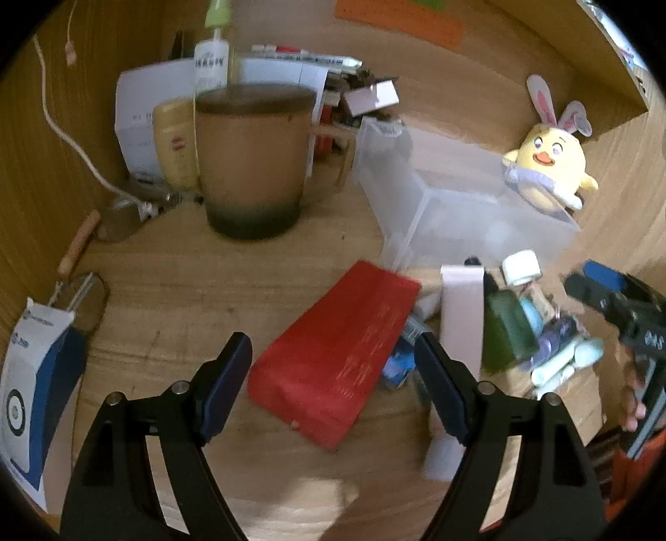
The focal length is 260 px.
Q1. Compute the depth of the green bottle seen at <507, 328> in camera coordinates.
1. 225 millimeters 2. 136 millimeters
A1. 2

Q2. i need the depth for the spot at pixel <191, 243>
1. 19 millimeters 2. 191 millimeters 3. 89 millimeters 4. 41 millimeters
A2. 2

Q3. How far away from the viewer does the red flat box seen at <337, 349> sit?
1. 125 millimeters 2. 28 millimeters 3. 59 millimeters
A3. 1

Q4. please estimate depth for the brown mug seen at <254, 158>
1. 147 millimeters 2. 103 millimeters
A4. 1

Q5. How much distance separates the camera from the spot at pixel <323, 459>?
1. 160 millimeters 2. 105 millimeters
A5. 2

